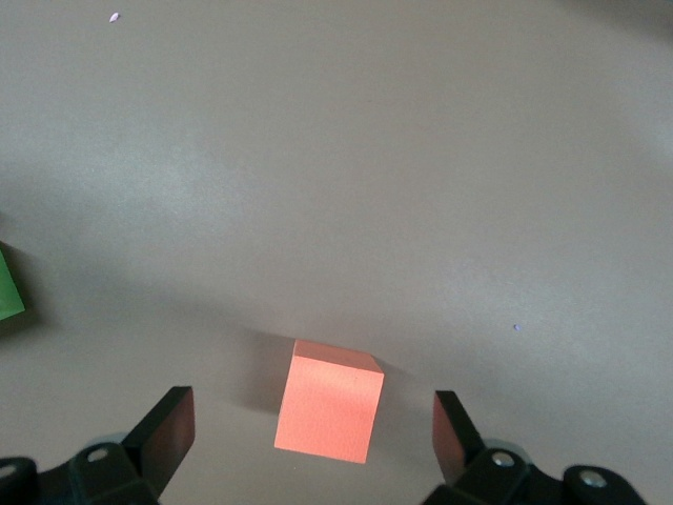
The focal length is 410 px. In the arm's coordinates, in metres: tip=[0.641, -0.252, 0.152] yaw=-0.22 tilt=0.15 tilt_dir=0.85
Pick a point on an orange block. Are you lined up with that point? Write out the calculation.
Orange block: pixel (334, 383)
Going straight down, the gripper lands at: (312, 362)
Error right in the picture ≈ 0.013 m
Error up in the picture ≈ -0.013 m
Picture right, in the arm's axes = (cos(yaw), sin(yaw)) = (cos(-0.22), sin(-0.22)) = (0.976, -0.218)
Picture up, in the arm's axes = (-sin(yaw), cos(yaw)) = (0.218, 0.976)
Move = error right × picture right + error up × picture up = 0.013 × (0.976, -0.218) + (-0.013) × (0.218, 0.976) = (0.010, -0.016) m
New position = tip + move = (0.641, -0.252) + (0.010, -0.016) = (0.651, -0.268) m
Length of the move = √(0.010² + (-0.016)²) = 0.019 m
Lined up (within 0.02 m)? 0.019 < 0.02, so yes
